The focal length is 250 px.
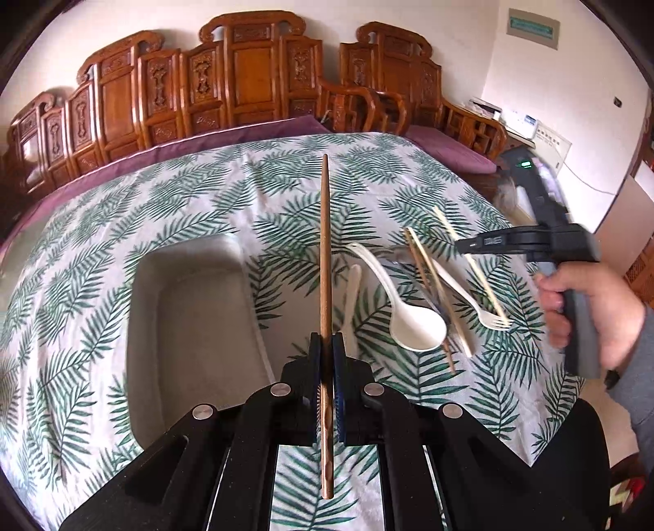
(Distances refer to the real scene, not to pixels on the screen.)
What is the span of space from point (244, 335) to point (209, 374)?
0.178 feet

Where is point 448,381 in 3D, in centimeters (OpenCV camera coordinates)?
(12.4, 10.6, 22.0)

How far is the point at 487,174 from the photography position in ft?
3.285

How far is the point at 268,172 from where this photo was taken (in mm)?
454

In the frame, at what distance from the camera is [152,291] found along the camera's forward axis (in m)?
0.236

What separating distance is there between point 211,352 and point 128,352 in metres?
0.086

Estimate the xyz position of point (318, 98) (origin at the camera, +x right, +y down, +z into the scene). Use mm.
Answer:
(-42, -911, 1037)

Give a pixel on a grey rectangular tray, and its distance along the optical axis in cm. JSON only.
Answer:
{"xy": [188, 326], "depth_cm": 23.4}

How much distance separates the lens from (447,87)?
122.2 cm

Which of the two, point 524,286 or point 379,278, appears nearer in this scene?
point 379,278

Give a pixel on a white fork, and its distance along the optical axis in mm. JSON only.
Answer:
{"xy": [470, 298], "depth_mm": 281}

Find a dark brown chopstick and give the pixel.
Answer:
(324, 253)

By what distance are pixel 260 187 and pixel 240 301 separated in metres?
0.243

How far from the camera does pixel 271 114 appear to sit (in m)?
1.036

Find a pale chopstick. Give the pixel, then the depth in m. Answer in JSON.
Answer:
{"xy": [445, 302], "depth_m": 0.285}

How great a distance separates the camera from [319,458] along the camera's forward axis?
169 mm

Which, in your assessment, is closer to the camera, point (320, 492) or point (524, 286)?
point (320, 492)

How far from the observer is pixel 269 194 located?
401mm

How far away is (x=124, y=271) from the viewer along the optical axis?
0.270 metres

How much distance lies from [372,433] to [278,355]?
0.588 feet

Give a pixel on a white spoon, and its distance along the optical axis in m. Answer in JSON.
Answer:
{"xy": [409, 314], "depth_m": 0.258}

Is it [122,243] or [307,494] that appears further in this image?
[122,243]

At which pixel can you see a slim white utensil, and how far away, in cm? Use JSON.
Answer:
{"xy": [351, 302], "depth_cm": 27.0}
